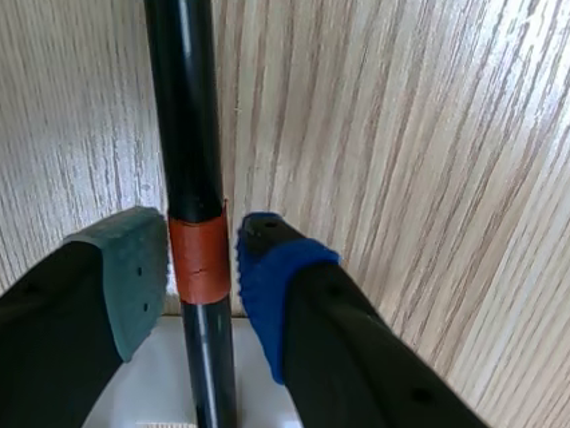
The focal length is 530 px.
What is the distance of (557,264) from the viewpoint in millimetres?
154

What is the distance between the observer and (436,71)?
0.384 feet

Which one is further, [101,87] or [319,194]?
[319,194]

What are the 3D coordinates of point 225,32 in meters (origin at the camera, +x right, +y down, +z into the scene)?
(-0.013, -0.038, 0.109)

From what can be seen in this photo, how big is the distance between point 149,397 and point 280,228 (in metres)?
0.075

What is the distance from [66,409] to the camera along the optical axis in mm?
85

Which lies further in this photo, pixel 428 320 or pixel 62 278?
pixel 428 320

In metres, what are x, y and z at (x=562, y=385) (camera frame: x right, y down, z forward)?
(0.098, 0.061, 0.189)

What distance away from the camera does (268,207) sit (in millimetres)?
137

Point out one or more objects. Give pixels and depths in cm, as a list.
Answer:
- white stand (165,380): 14.9 cm
- rod (182,56): 8.6 cm

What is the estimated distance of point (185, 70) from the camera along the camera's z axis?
0.087m

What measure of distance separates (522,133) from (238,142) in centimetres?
6.7

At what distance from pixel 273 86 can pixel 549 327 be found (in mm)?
120

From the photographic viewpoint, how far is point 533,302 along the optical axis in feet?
0.533

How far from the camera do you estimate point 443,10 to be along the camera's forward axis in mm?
109

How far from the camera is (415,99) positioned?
0.121m

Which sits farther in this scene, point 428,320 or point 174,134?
point 428,320
